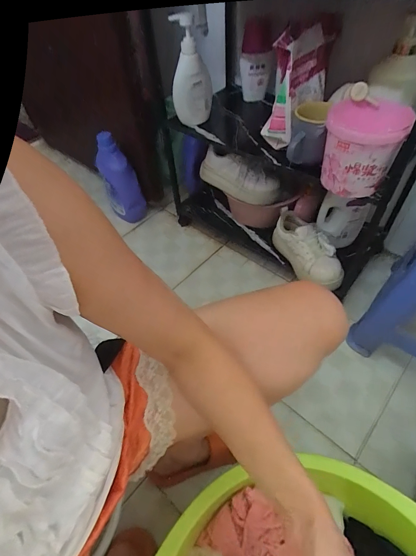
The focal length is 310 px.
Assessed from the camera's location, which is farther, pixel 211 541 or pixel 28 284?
pixel 211 541

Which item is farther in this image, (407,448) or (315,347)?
(407,448)

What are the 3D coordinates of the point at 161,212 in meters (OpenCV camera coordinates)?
(-0.169, -0.240, 1.129)

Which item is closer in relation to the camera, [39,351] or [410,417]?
[39,351]

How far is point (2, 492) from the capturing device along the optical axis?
0.212m

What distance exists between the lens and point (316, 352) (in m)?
0.385

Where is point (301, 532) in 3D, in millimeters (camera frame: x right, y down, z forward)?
(95, 257, 312)

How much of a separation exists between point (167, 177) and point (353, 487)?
2.885ft

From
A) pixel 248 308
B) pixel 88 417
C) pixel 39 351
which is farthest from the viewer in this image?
pixel 248 308

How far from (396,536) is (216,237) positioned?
811 mm

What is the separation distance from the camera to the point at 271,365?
1.325 ft

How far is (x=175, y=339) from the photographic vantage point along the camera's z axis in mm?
335

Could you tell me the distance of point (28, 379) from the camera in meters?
0.223

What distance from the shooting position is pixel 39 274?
203mm

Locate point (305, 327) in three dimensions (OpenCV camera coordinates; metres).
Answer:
(0.119, 0.061, 0.376)

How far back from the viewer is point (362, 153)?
1.669ft

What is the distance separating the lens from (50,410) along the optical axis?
0.793 ft

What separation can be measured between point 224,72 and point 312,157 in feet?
1.631

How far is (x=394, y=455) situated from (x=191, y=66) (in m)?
0.928

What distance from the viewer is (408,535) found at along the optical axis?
0.429 m

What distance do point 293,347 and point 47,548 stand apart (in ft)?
1.032

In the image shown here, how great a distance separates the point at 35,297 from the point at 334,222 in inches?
31.31

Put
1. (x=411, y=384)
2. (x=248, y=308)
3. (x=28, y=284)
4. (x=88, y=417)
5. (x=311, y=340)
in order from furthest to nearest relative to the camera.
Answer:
(x=411, y=384)
(x=248, y=308)
(x=311, y=340)
(x=88, y=417)
(x=28, y=284)
